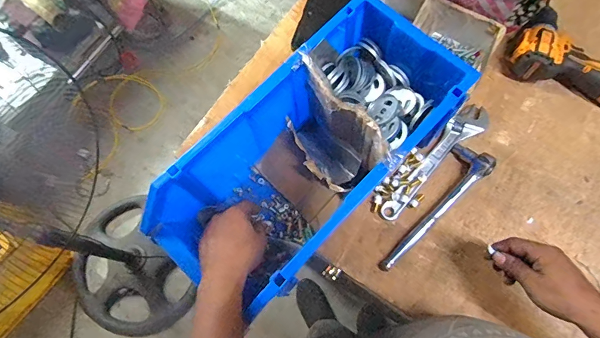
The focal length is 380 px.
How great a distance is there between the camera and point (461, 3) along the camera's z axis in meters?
0.634

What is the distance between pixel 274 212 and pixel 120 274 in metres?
0.994

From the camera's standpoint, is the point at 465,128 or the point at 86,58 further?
the point at 86,58

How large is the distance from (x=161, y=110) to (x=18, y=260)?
0.732 meters

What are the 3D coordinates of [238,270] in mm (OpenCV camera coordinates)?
(-72, 119, 452)

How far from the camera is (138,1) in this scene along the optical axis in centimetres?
139.6

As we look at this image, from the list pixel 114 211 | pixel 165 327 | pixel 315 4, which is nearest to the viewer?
pixel 315 4

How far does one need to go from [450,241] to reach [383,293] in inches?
5.23

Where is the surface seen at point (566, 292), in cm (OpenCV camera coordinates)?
(30.3, 14.0, 43.6)

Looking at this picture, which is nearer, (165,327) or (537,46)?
(537,46)

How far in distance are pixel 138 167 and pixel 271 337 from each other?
2.726ft

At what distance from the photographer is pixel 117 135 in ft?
5.126

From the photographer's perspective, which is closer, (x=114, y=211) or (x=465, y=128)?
(x=465, y=128)

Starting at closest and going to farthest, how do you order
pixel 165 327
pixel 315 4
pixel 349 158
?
pixel 349 158
pixel 315 4
pixel 165 327

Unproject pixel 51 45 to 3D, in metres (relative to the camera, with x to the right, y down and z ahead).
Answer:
(-0.921, -0.457, 1.427)

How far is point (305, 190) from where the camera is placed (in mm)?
607

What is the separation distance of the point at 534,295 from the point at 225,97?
0.555 m

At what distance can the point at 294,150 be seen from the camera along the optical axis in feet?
1.974

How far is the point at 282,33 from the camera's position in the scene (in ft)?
2.404

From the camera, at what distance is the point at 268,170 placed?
2.065ft

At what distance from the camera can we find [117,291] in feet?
4.555

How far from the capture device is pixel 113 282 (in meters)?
1.388

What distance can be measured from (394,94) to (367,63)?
0.063 metres
